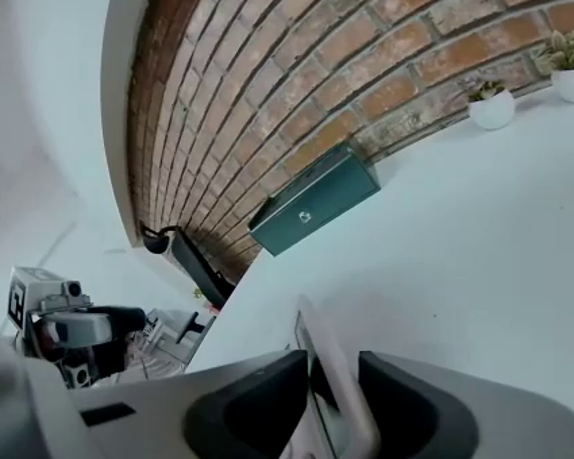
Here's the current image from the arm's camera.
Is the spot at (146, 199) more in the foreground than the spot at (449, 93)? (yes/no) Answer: no
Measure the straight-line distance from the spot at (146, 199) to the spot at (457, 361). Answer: It's about 157.0 cm.
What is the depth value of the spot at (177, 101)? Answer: Roughly 56.8 cm from the viewpoint.
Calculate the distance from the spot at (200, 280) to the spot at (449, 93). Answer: I get 127.2 cm.
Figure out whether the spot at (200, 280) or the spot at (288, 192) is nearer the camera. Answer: The closer one is the spot at (288, 192).
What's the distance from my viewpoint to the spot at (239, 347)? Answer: Estimated at 26.9 cm.
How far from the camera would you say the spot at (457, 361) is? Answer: 7.1 cm, roughly.
